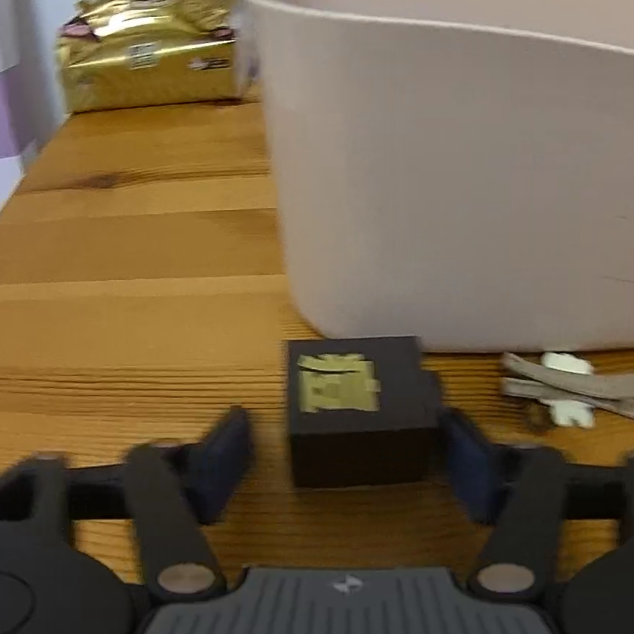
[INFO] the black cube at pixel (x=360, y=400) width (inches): 1.5
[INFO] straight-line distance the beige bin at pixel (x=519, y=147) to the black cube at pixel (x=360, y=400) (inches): 2.9
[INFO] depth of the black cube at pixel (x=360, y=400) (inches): 5.4
